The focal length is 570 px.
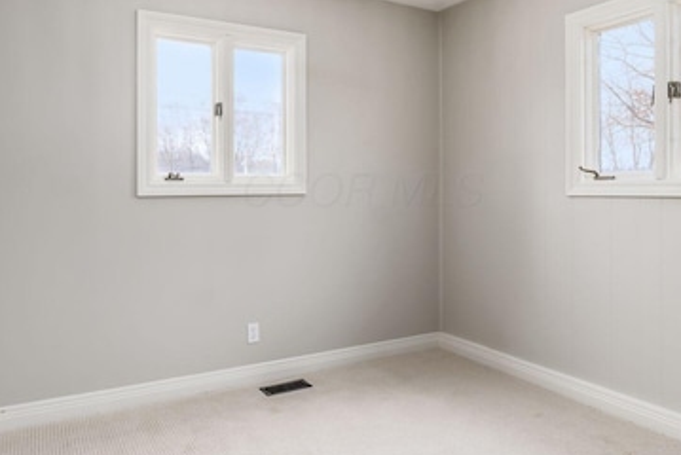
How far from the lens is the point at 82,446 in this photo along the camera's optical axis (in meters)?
2.78

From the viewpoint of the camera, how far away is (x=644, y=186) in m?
2.81

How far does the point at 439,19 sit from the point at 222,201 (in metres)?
2.15

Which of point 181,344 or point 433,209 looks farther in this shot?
point 433,209

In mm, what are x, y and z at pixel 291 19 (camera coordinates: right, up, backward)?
(-313, 1340, -3614)

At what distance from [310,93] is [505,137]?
1.30 metres

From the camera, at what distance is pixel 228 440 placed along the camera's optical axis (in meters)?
2.80

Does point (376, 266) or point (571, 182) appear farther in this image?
point (376, 266)

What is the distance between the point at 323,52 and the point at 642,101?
196cm

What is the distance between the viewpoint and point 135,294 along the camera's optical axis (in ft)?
10.6

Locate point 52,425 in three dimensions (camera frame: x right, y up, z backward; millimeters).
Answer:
(-1444, -985, -3022)

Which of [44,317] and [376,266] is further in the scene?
[376,266]

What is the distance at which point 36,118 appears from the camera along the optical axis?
9.65 feet

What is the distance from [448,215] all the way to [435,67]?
1114 mm

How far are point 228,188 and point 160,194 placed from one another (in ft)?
1.31

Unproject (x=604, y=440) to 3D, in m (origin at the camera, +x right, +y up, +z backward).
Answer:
(1.24, -0.99, -2.72)

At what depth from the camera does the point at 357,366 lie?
3.89m

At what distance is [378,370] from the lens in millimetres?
3809

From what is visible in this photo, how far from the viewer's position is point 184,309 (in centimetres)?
337

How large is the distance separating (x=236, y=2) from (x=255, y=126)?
752mm

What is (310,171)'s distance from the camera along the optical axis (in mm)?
3743
